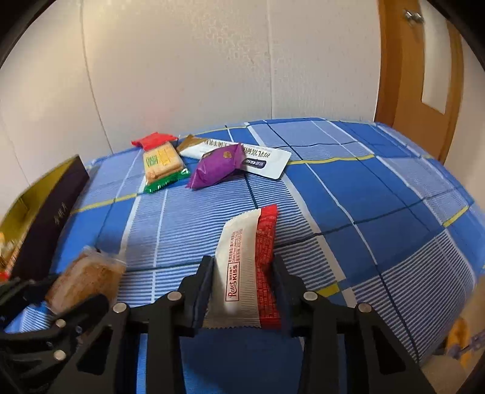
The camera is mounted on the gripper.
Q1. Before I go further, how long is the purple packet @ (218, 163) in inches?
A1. 2.7 inches

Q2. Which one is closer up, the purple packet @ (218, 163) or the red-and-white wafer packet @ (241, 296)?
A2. The red-and-white wafer packet

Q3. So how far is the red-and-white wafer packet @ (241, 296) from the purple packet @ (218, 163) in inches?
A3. 5.2 inches

